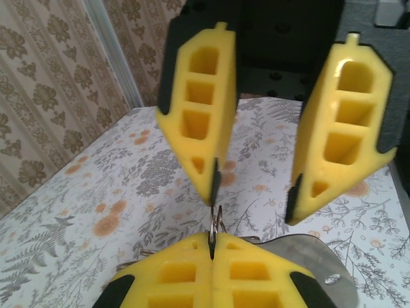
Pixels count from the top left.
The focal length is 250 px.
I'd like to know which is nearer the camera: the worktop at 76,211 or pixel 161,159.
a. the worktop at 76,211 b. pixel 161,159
a.
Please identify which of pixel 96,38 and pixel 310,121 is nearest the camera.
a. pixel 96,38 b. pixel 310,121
b.
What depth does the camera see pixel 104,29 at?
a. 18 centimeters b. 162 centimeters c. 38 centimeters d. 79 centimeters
d.
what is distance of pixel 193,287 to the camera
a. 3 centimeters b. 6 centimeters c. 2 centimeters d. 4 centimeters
b.
